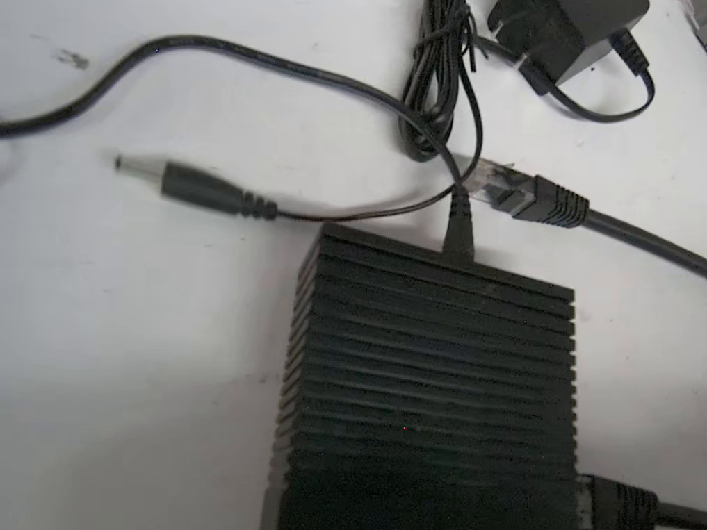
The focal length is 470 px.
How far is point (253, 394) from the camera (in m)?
0.109
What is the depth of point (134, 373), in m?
0.101
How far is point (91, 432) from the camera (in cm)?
9.5
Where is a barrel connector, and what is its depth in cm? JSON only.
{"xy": [192, 186], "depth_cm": 11.2}
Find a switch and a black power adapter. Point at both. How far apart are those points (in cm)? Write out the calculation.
Switch: at (432, 374), depth ≈ 9.9 cm
Black power adapter: at (567, 9), depth ≈ 15.3 cm
Offset in the image plane ≈ 11.5 cm
Depth offset = 15.3 - 9.9 = 5.4 cm
Straight-line distance = sqrt(offset in the image plane^2 + depth offset^2) = sqrt(11.5^2 + 5.4^2) = 12.7 cm
